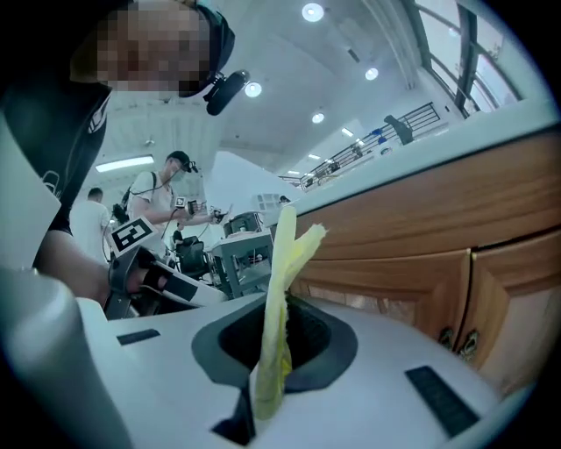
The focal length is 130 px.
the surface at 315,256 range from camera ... 8 in.
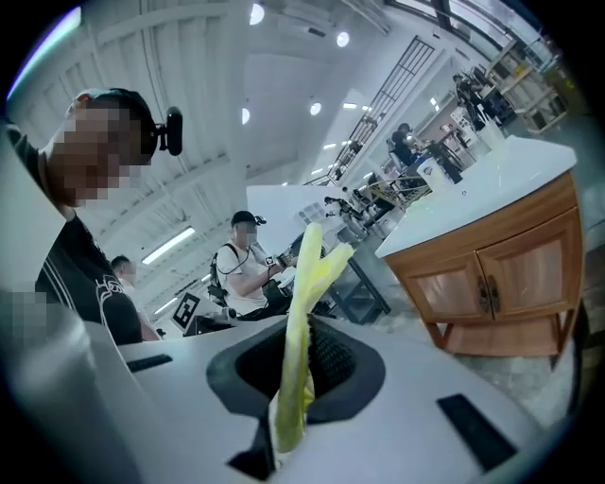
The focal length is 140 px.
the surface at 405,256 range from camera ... 16 in.
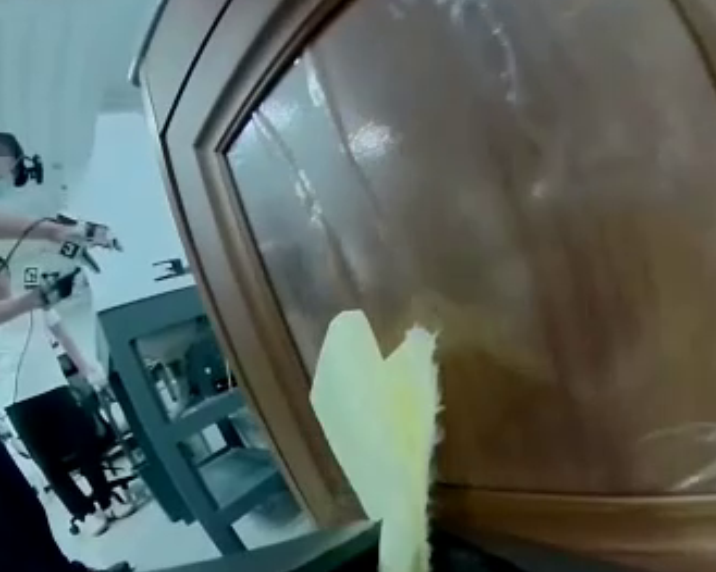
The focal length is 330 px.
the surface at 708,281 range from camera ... 2 in.
